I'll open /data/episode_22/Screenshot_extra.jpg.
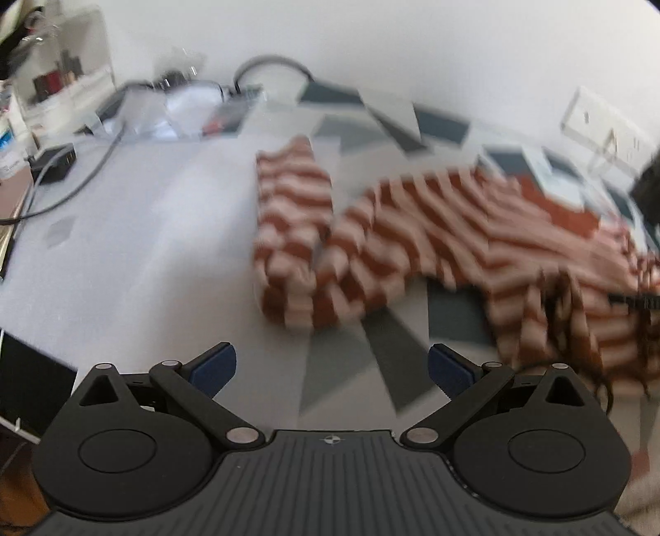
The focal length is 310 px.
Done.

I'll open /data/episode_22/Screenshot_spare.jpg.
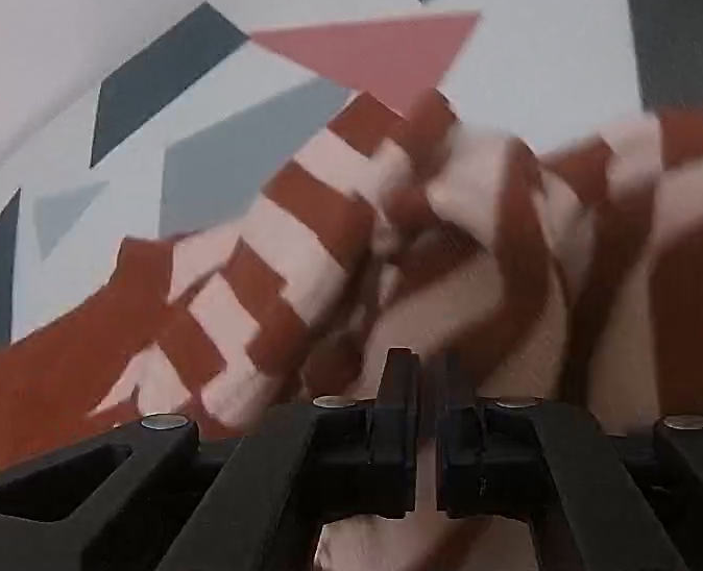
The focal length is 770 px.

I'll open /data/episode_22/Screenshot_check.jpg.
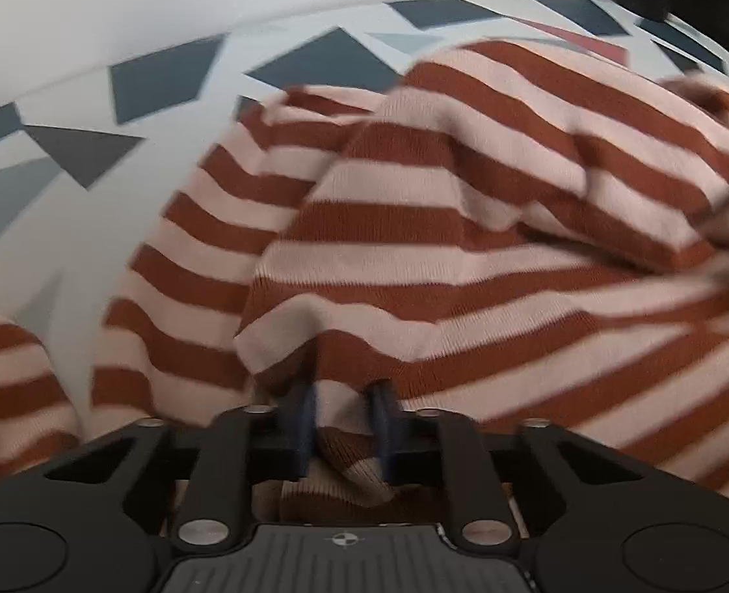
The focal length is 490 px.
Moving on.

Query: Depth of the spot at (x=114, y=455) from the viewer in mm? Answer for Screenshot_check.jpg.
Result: approximately 81 mm
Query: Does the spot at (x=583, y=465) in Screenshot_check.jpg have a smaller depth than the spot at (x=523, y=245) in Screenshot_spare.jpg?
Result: yes
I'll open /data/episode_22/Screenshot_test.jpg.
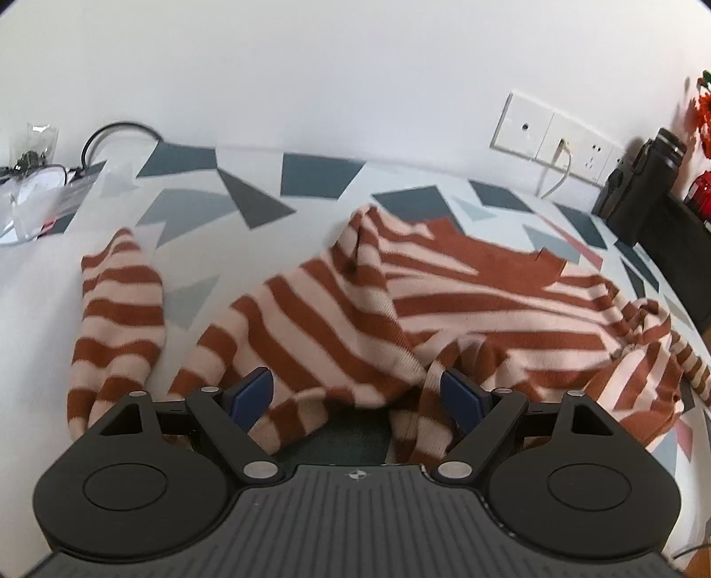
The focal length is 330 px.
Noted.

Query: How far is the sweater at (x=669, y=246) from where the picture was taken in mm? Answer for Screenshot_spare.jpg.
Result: approximately 182 mm
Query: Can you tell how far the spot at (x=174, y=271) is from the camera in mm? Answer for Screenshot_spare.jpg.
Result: approximately 301 mm
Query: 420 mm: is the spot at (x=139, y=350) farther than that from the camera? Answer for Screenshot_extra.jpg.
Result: no
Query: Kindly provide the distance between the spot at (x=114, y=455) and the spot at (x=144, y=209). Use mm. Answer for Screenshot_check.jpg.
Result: approximately 189 mm
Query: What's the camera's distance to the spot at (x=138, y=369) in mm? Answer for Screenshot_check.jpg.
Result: approximately 159 mm
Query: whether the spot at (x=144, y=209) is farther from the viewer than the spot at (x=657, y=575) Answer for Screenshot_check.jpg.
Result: yes
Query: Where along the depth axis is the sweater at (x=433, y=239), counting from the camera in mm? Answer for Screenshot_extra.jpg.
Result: approximately 267 mm
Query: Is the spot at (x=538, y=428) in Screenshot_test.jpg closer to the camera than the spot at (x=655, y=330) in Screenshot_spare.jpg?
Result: yes
